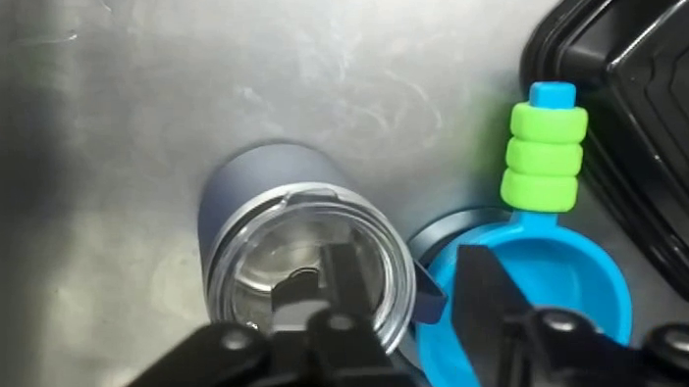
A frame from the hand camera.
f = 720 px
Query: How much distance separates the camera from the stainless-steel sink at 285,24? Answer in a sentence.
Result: The photo places the stainless-steel sink at 285,24 at a depth of 369 millimetres.
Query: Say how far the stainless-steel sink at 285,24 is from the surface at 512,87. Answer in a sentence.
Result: The actual distance between the stainless-steel sink at 285,24 and the surface at 512,87 is close to 129 millimetres.
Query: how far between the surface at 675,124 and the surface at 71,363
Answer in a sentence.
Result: The actual distance between the surface at 675,124 and the surface at 71,363 is close to 347 millimetres.
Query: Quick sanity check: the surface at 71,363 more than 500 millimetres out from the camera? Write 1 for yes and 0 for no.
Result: 0
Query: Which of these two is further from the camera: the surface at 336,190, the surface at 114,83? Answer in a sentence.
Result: Looking at the surface at 336,190 and the surface at 114,83, the one further back is the surface at 114,83.
